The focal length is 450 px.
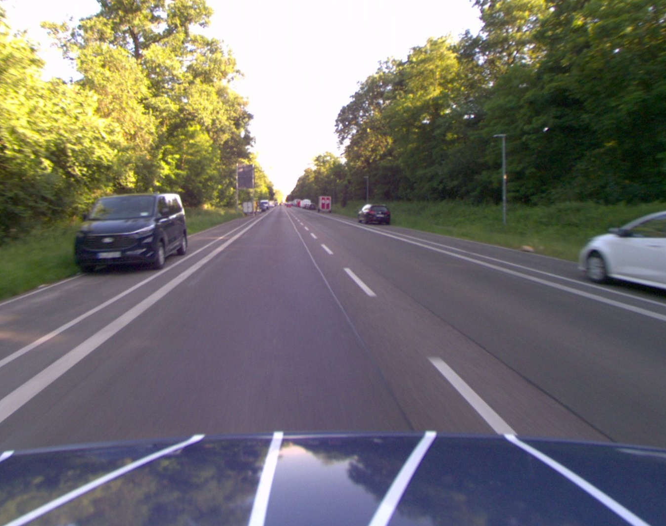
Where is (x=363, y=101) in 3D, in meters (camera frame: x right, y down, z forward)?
(4.46, -24.98, 68.10)

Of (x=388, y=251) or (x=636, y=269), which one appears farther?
(x=388, y=251)

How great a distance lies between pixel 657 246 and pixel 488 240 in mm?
11067

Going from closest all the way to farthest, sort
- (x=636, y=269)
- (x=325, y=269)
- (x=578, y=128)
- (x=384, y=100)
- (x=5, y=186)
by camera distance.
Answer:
1. (x=636, y=269)
2. (x=325, y=269)
3. (x=5, y=186)
4. (x=578, y=128)
5. (x=384, y=100)

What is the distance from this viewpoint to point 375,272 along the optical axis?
10.6m

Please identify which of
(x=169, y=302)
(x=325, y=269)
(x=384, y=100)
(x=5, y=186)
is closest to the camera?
(x=169, y=302)

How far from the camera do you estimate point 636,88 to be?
21.4 m

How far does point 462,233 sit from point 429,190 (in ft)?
94.9

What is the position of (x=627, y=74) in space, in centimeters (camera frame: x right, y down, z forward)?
(1344, -882, 2176)

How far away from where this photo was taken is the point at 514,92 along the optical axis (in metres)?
30.4

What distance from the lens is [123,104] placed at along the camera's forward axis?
2737cm

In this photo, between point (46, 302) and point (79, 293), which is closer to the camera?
point (46, 302)

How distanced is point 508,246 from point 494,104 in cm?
1658

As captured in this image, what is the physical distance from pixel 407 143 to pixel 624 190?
2422 cm

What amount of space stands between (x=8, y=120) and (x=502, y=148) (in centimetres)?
2774

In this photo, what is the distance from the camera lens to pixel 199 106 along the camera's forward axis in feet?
104

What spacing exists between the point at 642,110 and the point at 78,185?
2713cm

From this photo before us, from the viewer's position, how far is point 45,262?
10772 millimetres

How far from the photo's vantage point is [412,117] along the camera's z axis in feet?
139

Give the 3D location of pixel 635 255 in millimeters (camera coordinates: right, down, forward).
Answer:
(5031, -197, 8367)

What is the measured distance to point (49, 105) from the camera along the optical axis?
16.1m

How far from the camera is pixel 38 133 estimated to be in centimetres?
1407

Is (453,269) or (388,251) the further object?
(388,251)
